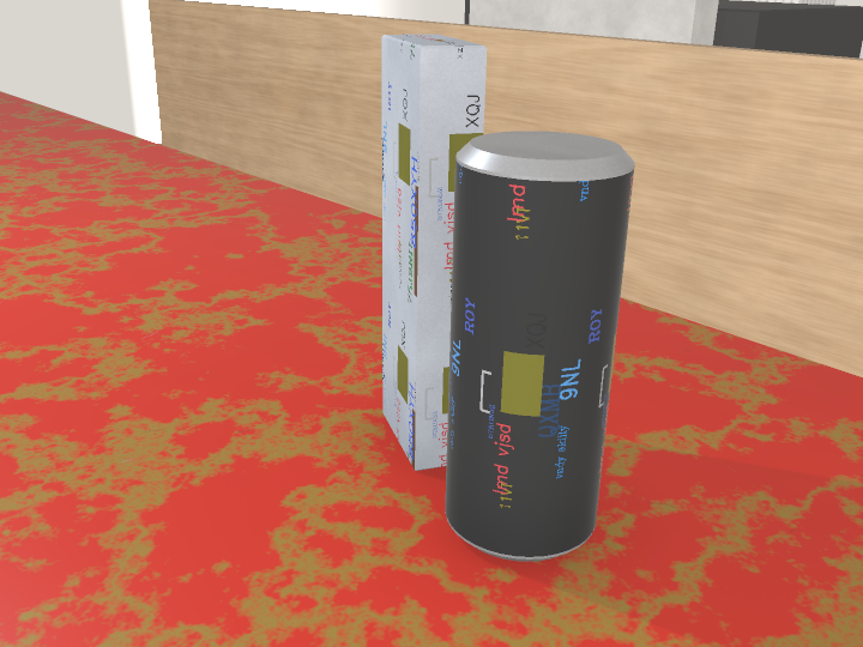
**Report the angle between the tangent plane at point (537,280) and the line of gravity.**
Around 0°.

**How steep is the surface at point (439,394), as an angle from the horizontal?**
Around 90°.

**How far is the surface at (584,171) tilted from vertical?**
Around 43°.

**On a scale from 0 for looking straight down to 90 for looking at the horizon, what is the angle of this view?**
Around 68°.

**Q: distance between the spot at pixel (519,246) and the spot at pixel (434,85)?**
Around 0.07 m.

